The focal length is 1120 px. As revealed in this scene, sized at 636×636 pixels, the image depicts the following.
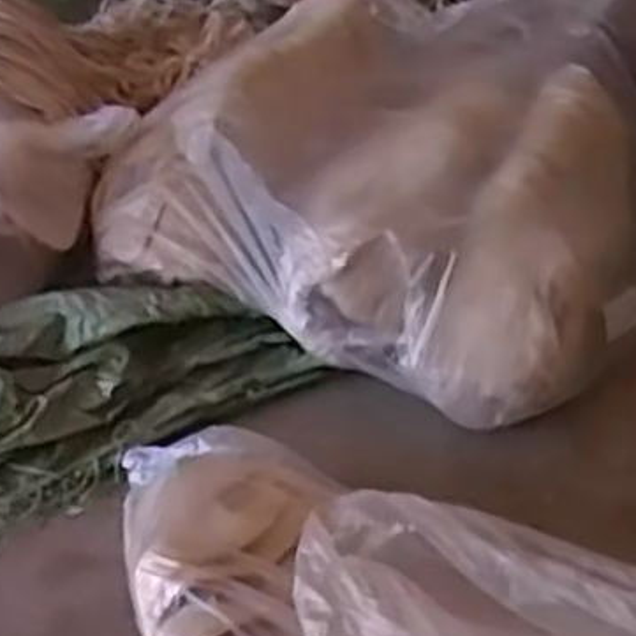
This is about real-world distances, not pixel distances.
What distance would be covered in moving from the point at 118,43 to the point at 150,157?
372mm

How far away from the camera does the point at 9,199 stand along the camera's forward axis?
3.740 ft

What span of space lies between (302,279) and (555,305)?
232 mm

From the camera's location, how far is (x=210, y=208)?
1107mm

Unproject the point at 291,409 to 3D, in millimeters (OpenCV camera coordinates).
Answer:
(-25, 87, 1068)

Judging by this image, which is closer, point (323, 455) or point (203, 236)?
point (323, 455)

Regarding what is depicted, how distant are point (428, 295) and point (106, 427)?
1.076 ft

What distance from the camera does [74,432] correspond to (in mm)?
1042

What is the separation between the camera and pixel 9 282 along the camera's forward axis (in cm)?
114.1

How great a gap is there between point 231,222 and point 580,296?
1.113ft

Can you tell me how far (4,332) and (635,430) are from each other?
0.614 m

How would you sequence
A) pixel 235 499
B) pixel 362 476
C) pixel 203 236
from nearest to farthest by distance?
pixel 235 499
pixel 362 476
pixel 203 236

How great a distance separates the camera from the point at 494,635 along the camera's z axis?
0.695 m

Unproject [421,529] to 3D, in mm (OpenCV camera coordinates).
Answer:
(66, 134, 700)

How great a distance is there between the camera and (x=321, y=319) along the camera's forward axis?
40.90 inches

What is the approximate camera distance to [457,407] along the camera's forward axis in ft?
3.079

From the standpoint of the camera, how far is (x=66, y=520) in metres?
1.006

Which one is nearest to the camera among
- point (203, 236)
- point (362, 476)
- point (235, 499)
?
point (235, 499)

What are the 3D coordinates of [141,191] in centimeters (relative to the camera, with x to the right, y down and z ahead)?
(-17.3, -12.4, 113.3)

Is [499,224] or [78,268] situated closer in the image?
[499,224]

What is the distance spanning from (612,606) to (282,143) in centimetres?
59.7

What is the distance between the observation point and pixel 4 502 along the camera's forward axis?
1.008 meters

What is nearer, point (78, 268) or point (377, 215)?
point (377, 215)
